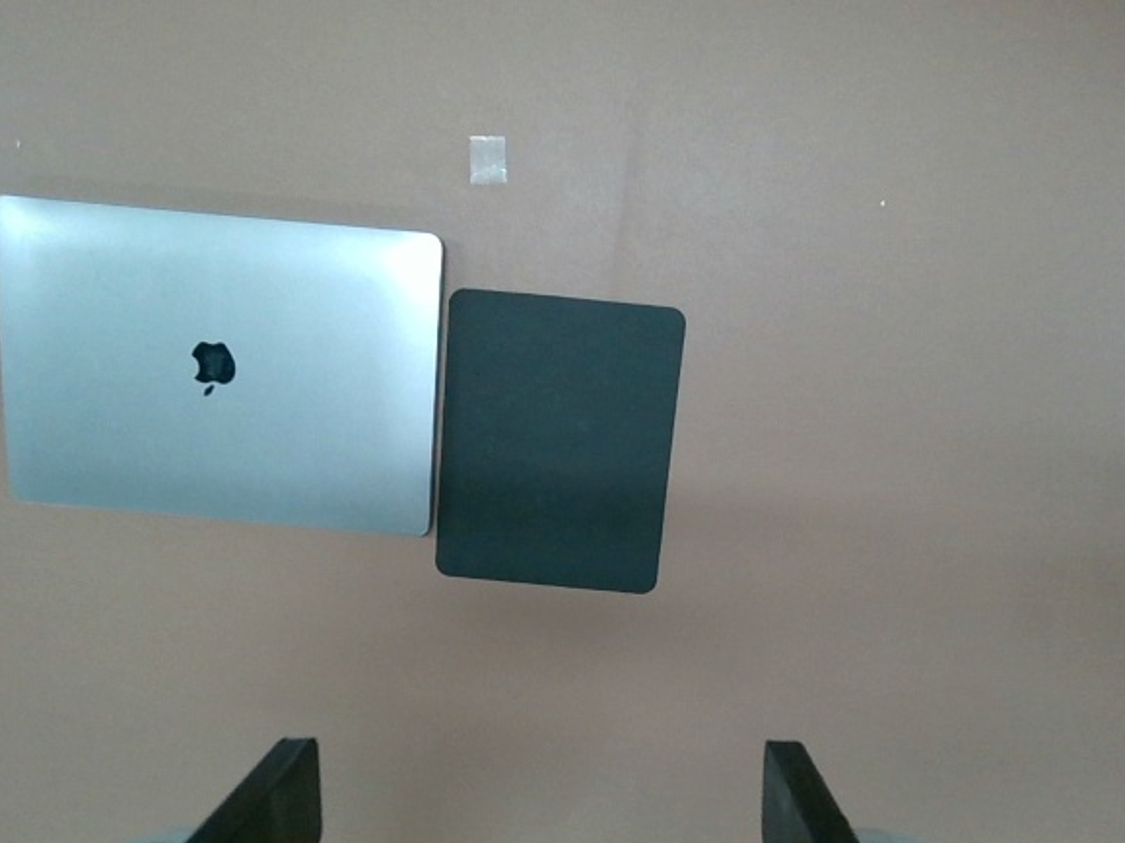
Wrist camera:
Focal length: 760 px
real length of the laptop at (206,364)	30.2 centimetres.
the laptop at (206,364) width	20.8 centimetres.
